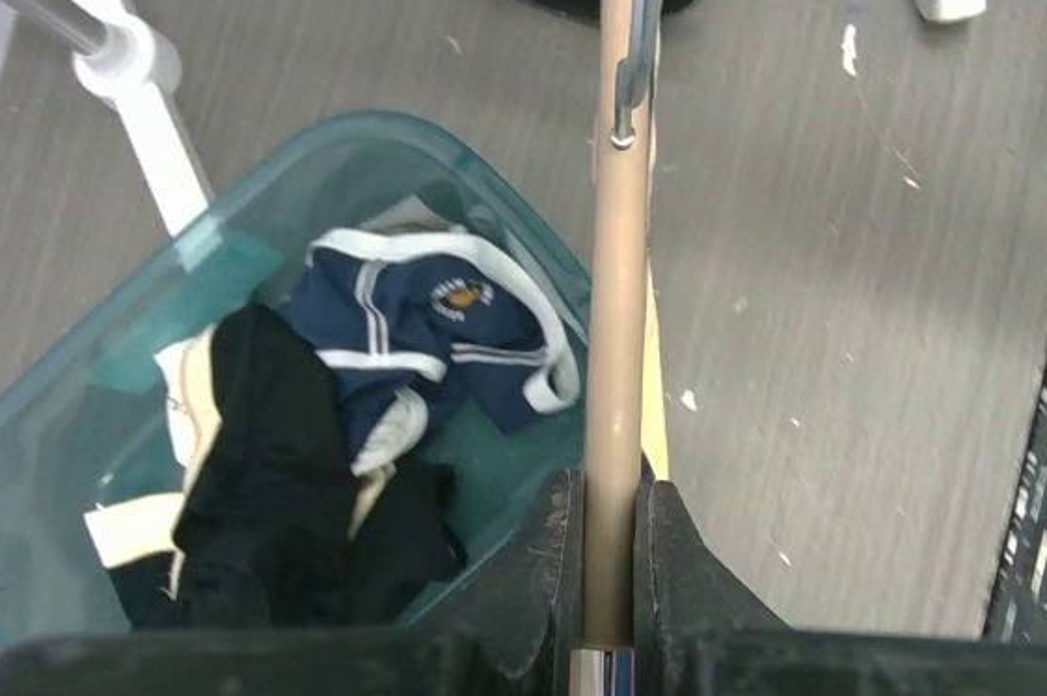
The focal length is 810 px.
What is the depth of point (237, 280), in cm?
46.5
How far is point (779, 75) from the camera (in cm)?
49.1
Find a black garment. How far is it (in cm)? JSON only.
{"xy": [403, 555], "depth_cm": 41.2}
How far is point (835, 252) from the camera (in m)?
0.478
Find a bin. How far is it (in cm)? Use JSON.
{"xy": [64, 451], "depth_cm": 47.0}
